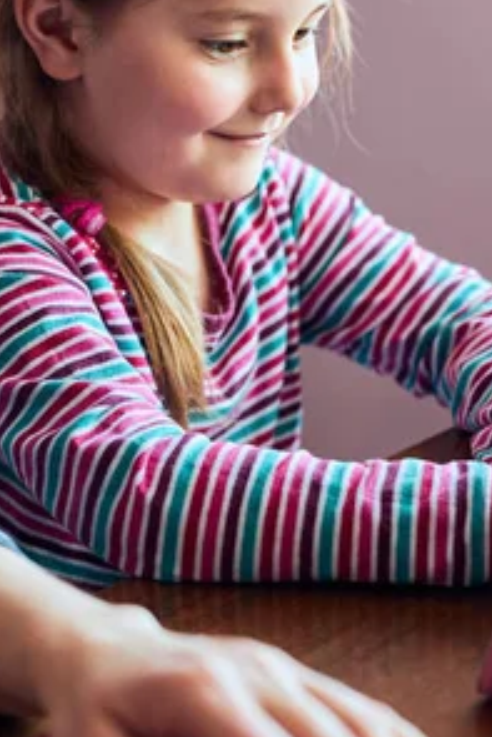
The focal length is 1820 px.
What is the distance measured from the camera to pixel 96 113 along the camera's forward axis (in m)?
1.15

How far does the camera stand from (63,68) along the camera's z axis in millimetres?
1159

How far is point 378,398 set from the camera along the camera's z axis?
198 cm

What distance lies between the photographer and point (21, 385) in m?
1.00

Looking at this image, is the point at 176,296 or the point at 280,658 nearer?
the point at 280,658

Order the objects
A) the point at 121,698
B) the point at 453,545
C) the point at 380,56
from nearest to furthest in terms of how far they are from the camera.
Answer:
the point at 121,698 → the point at 453,545 → the point at 380,56

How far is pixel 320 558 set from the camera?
85 centimetres

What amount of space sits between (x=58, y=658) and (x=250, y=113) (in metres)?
0.54

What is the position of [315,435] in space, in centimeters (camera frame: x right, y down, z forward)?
(8, 7, 202)

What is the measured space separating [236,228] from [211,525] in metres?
0.42

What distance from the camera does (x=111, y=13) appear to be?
3.70 ft

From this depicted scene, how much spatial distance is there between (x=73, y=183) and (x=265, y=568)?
1.24ft

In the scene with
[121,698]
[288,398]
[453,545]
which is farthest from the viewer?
[288,398]

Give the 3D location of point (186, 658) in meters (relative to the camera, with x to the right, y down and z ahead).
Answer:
(-0.02, 0.10, 0.60)

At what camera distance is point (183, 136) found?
112 cm

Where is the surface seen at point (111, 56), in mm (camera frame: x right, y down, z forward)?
(-83, -193, 1132)

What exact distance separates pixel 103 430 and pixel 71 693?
36 cm

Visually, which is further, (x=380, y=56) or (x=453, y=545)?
(x=380, y=56)

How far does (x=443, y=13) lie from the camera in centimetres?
182

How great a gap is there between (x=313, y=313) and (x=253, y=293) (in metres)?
0.07

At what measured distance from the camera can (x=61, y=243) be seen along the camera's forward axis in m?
1.10

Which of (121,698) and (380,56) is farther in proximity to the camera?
(380,56)

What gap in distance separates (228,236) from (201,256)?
1.0 inches
